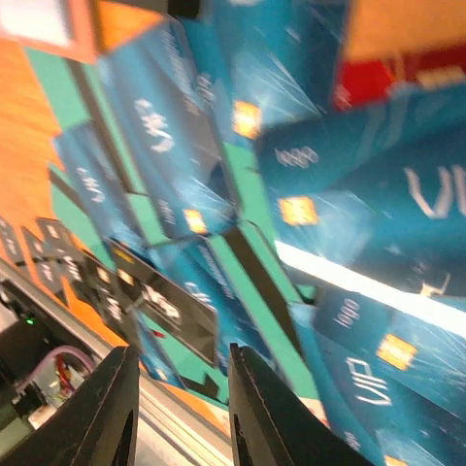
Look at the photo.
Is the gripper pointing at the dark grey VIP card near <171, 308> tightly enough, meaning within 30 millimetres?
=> no
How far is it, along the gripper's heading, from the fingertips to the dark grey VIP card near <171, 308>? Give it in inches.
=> 4.3
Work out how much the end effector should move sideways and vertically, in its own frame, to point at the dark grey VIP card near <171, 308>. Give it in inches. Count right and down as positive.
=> (-0.3, 2.6)
